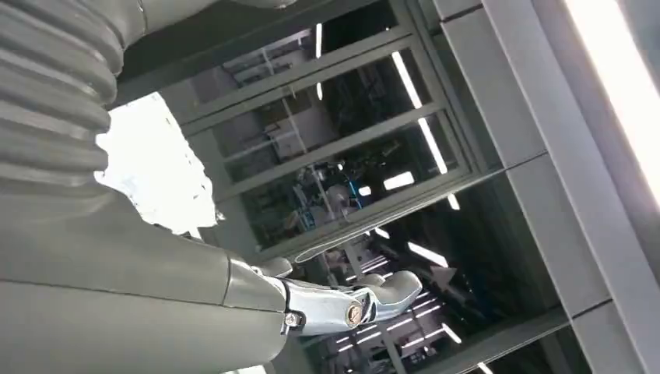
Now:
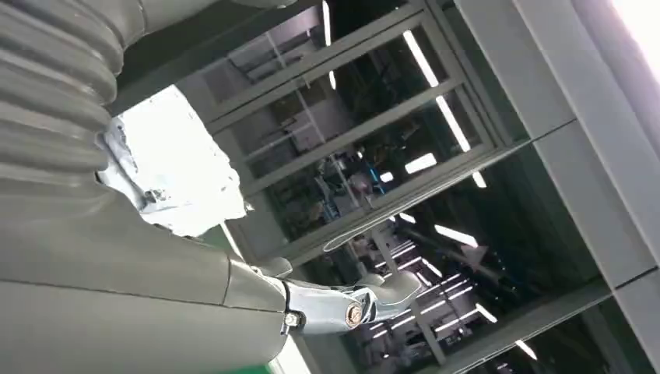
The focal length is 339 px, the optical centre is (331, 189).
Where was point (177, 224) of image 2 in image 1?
hidden
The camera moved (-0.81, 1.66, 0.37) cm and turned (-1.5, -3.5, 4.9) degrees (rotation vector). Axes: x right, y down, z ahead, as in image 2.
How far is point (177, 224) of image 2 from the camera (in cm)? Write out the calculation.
Match in image 1: hidden, so can't triangulate
Estimated depth ≈ 46.8 cm
